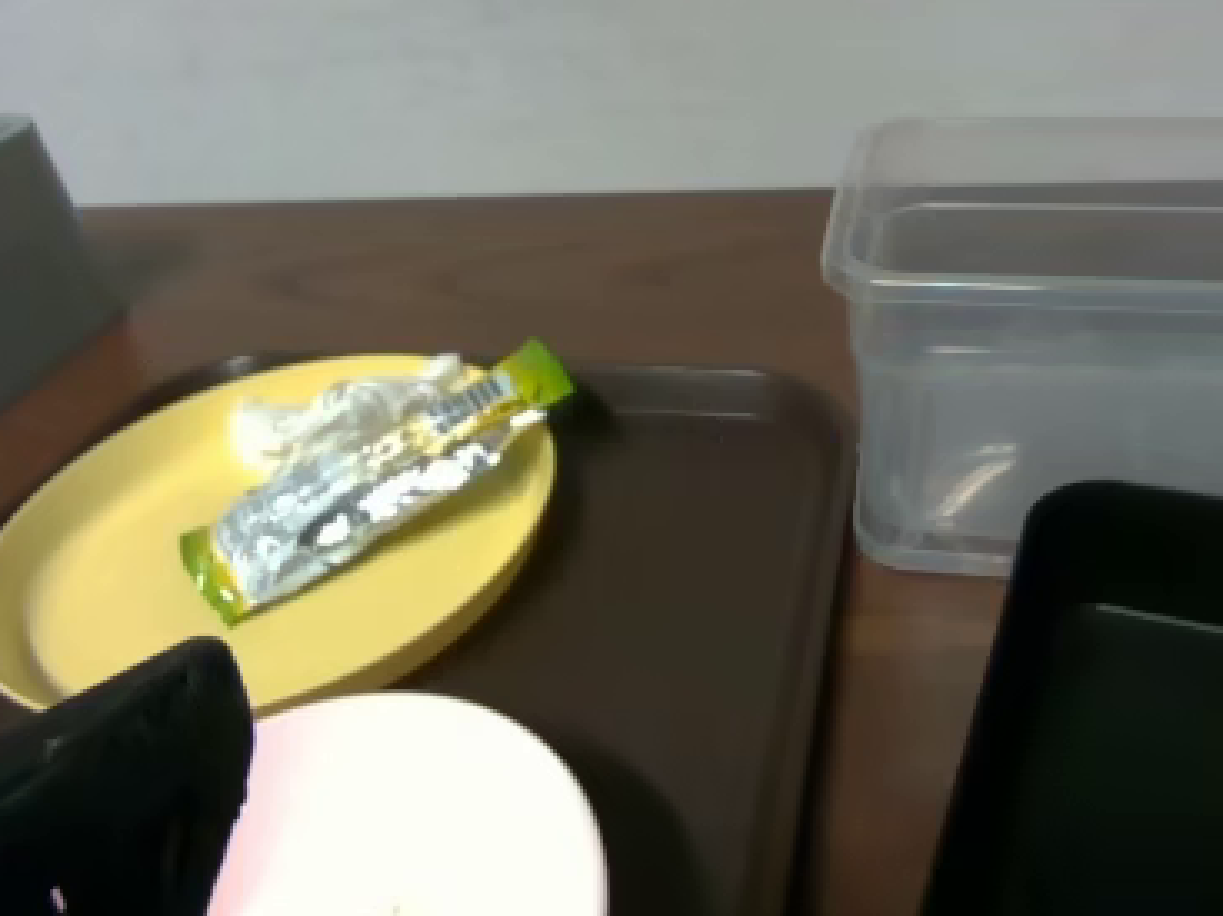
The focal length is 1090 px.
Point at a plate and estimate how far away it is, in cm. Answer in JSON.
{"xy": [84, 601], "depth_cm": 35.0}
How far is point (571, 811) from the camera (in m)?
0.227
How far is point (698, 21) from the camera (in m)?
0.568
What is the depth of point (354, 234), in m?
0.603
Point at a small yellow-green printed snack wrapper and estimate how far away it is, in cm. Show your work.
Pixel: (344, 497)
Opposite edges: (197, 589), (555, 357)
Size in pixels = sqrt((555 - 197)**2 + (589 - 357)**2) = 427 px
Actual size ~ 13.5 cm
Depth = focal length * actual size / size in pixels = 1090 * 13.5 / 427 = 34.5 cm
